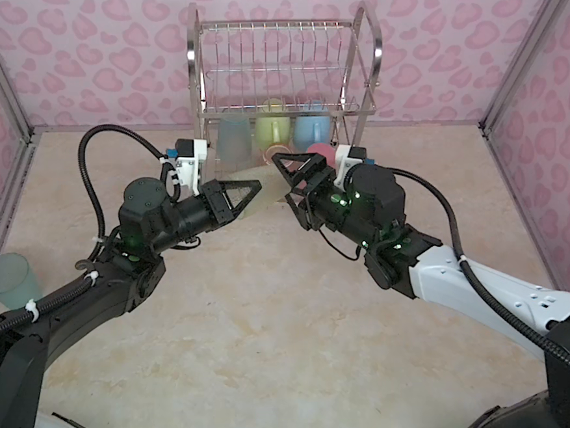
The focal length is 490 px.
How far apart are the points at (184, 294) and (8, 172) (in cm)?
57.7
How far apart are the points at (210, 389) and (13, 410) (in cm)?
46.3
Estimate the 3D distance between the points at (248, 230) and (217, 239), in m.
0.069
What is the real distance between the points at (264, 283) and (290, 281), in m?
0.050
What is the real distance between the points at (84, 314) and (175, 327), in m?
0.391
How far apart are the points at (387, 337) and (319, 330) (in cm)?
12.2
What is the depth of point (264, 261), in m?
0.994
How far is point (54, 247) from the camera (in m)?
1.020
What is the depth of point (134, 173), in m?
1.147
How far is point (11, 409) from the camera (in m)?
0.429
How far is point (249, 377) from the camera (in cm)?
84.8
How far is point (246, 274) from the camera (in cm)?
97.2
